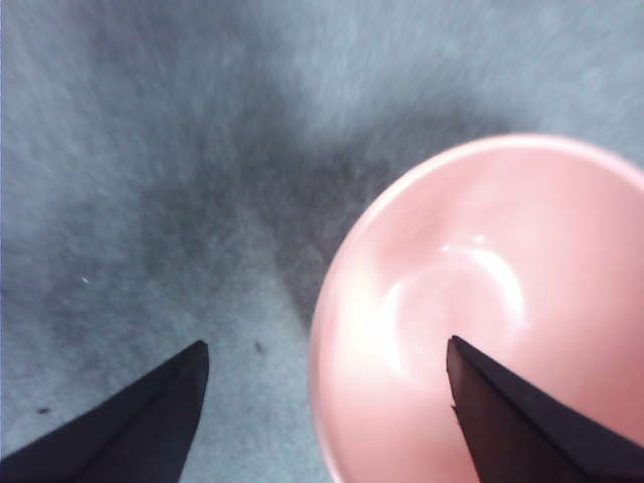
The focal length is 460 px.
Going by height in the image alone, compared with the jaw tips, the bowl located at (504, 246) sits higher.
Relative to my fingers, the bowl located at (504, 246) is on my right.
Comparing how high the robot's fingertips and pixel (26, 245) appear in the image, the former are lower.
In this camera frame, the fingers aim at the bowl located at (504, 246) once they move up.
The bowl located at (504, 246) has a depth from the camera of 162 millimeters.
